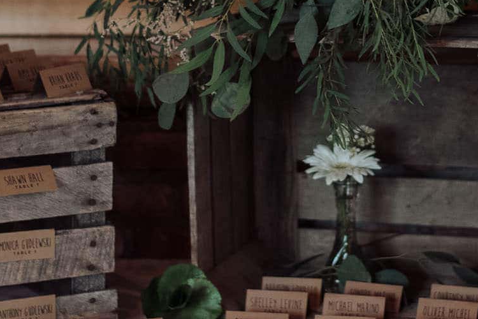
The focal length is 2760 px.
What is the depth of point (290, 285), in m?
4.016
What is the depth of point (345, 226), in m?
4.105
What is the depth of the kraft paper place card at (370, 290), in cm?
398.9
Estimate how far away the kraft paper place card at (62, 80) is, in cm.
393.7
